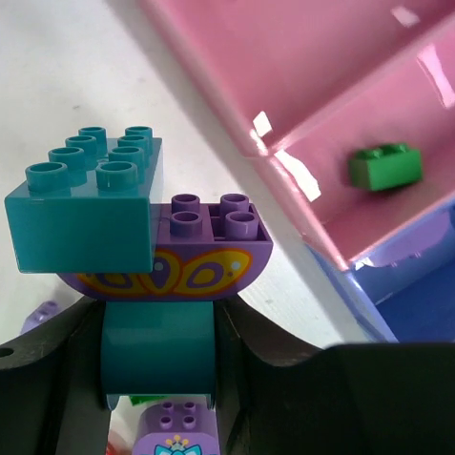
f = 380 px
[request] In the image, to move the narrower pink bin at 311,81 to the green brick at 387,166, is the direction down or up?
(a) down (b) up
[reply] a
[request] relative to the narrower pink bin at 311,81, is the green brick at 387,166 left or right in the picture?
(a) left (b) right
[reply] b
[request] Based on the image, is the green brick at 387,166 less than 1 cm across?
(a) No (b) Yes
[reply] a
